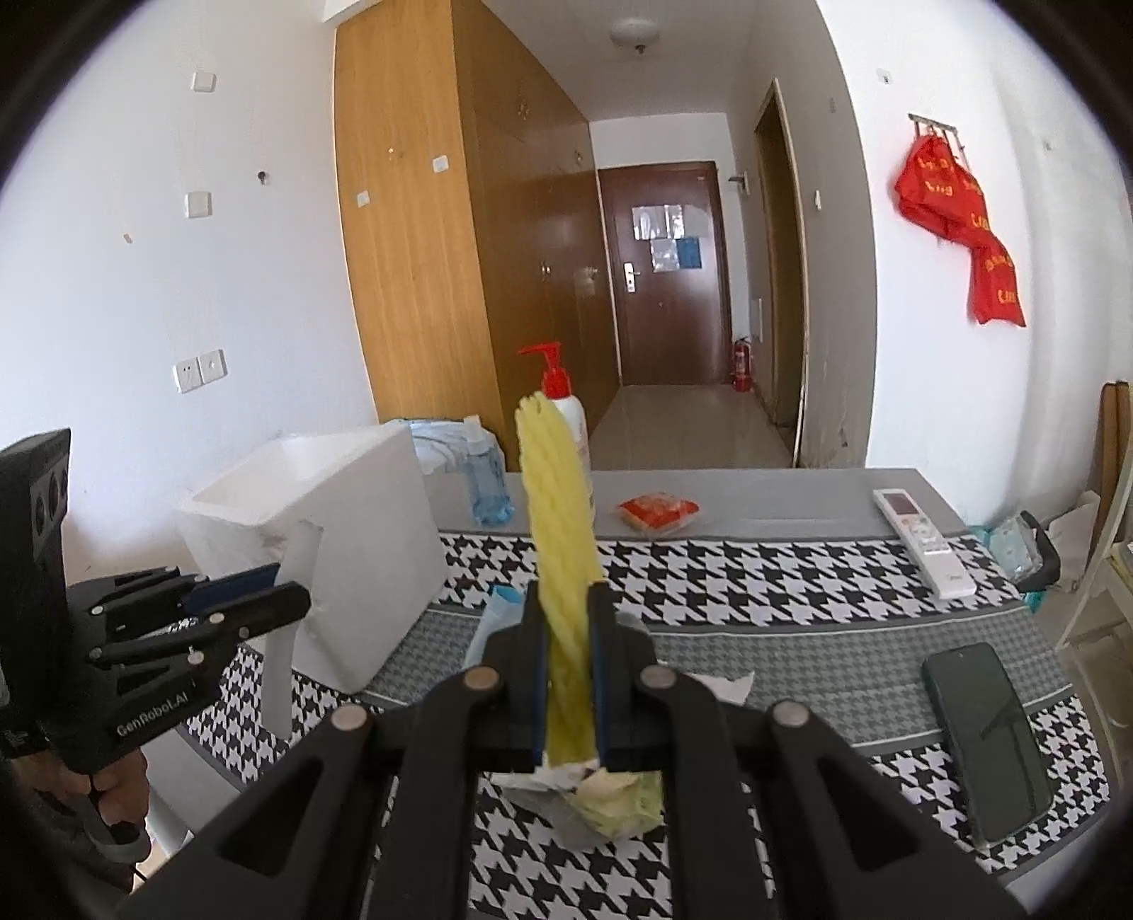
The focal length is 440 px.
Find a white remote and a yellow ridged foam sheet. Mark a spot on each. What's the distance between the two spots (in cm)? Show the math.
White remote: pixel (922, 538), depth ≈ 32.1 cm
Yellow ridged foam sheet: pixel (568, 567), depth ≈ 10.1 cm
Offset across the image ≈ 35.3 cm
Depth offset = 32.1 - 10.1 = 22.0 cm
Straight-line distance = √(offset across the image² + depth offset²) = √(35.3² + 22.0²) = 41.6 cm
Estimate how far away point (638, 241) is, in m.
3.322
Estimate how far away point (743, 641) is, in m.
0.296
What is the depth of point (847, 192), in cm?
95.4
